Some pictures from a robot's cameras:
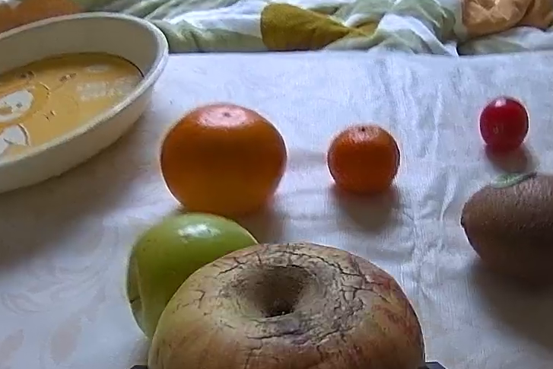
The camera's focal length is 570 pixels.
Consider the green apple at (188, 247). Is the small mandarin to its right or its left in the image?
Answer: right
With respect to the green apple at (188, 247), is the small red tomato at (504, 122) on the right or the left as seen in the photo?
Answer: right
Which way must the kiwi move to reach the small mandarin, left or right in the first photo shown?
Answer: left
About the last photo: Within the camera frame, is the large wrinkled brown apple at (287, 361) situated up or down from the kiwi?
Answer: down
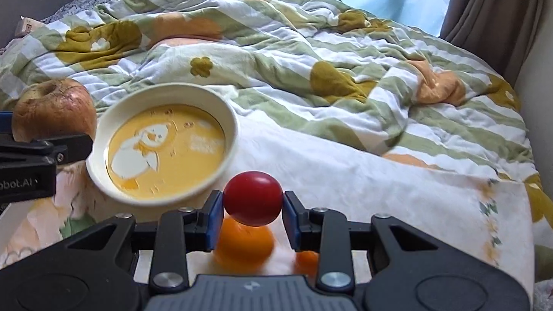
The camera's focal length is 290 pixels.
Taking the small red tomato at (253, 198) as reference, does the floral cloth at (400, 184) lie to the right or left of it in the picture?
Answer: right
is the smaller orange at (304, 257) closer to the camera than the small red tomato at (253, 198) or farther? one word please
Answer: farther
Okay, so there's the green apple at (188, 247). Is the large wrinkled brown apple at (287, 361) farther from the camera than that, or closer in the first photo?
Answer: closer
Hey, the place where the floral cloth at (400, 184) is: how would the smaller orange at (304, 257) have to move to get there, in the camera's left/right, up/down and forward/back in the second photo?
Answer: right by 0.137 m / up by 0.047 m / forward by 0.079 m
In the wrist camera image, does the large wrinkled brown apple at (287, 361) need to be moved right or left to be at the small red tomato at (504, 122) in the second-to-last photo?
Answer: right
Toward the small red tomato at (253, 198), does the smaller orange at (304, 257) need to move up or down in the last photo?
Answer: up
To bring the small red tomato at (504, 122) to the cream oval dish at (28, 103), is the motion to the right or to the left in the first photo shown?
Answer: left
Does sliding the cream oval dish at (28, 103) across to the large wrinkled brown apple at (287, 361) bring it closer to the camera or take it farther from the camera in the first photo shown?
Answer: closer
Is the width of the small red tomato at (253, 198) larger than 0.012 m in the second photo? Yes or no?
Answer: yes
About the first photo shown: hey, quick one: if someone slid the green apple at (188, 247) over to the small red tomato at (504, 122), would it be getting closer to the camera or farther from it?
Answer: farther
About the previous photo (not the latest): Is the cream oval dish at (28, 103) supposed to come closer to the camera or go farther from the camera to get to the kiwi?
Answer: closer
